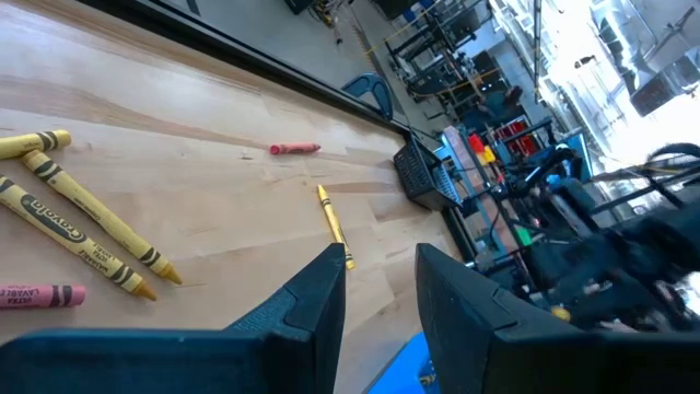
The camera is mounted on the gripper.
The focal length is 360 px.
With the camera's rightward direction counted as positive, is the sideways correction the gripper needs to line up with the yellow crayon at pixel (39,163) positive or negative?
[1] positive
[2] negative
-> [2]
If the pink crayon at pixel (47,296) were nudged toward the picture's centre line, which way would it travel, right or left?
[1] right
[2] left
-> [1]
